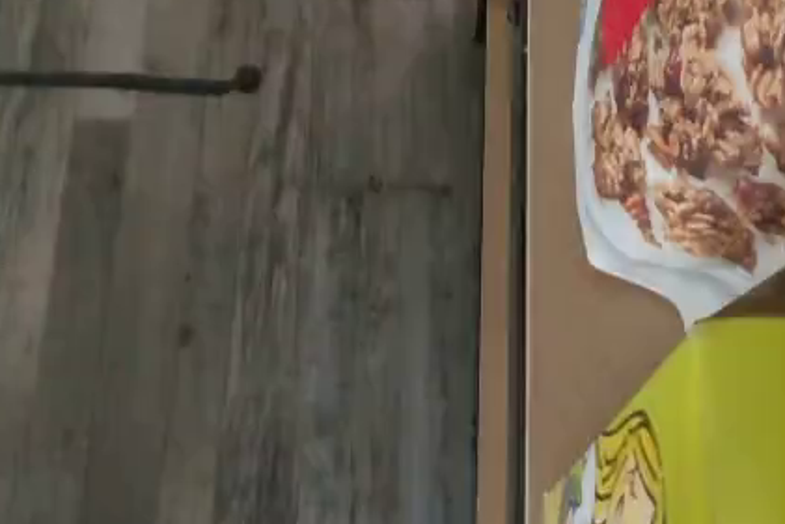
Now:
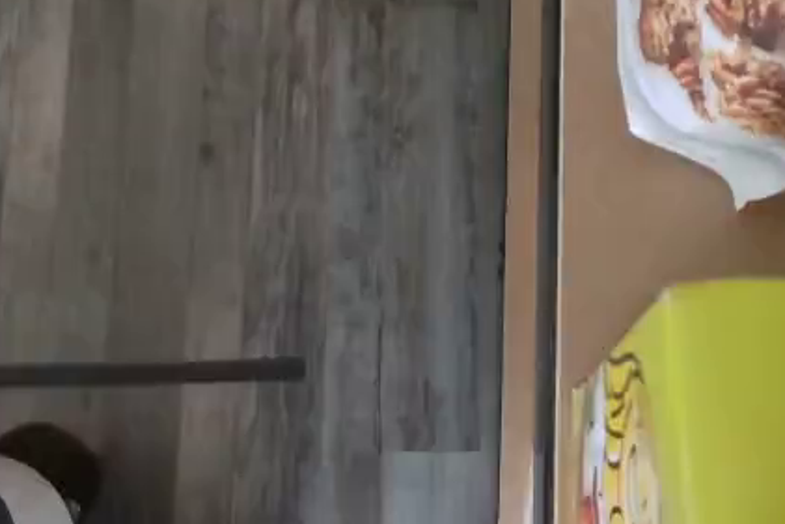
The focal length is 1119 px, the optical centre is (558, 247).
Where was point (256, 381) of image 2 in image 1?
out of view
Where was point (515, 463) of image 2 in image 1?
out of view
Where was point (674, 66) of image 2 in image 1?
[624, 200]
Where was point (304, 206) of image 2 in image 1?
[280, 385]
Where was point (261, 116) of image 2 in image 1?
[241, 299]
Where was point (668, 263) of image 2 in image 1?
[626, 380]
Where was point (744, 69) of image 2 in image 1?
[683, 197]
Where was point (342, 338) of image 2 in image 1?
[314, 518]
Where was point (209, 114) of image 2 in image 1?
[190, 298]
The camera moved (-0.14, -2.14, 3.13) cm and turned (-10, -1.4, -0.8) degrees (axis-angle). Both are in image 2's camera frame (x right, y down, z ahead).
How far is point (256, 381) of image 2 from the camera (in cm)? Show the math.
In image 1: out of view, so can't triangulate
Estimated depth ≈ 97.8 cm
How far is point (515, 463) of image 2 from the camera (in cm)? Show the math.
In image 1: out of view, so can't triangulate
Estimated depth ≈ 90.9 cm
